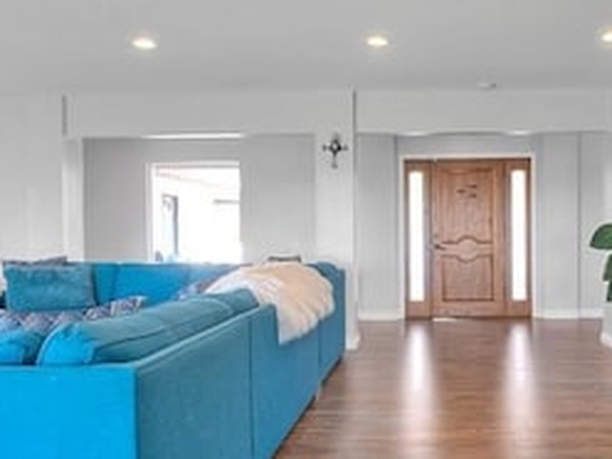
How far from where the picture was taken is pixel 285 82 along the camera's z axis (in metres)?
6.61

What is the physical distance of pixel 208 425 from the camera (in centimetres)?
246

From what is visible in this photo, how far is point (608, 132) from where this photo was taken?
21.8ft

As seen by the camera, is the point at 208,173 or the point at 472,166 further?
the point at 208,173

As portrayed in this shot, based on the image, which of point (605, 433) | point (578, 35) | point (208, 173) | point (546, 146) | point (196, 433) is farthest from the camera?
point (208, 173)

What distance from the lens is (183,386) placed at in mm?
2216

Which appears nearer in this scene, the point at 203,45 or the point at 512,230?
the point at 203,45

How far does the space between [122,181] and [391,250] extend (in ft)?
10.6

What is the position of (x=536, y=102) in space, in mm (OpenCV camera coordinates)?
(2059, -1121, 6739)

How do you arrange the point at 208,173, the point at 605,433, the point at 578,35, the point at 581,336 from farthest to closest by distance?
the point at 208,173, the point at 581,336, the point at 578,35, the point at 605,433

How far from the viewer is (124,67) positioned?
618cm

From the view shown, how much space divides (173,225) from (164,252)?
1.10 meters

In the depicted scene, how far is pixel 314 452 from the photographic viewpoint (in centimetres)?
363

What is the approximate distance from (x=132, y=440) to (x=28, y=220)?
6025 millimetres

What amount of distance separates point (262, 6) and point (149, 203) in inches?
202

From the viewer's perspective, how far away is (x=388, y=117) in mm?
6898

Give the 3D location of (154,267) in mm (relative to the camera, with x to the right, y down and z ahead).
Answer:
(-1102, 297, 5951)

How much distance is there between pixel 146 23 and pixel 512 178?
18.5 feet

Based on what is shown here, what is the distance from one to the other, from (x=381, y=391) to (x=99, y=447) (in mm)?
3367

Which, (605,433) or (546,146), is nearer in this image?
(605,433)

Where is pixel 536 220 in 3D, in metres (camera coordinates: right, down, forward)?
(2.81, -0.10, 9.12)

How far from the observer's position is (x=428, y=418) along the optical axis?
4247 mm

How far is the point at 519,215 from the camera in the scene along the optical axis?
30.5 feet
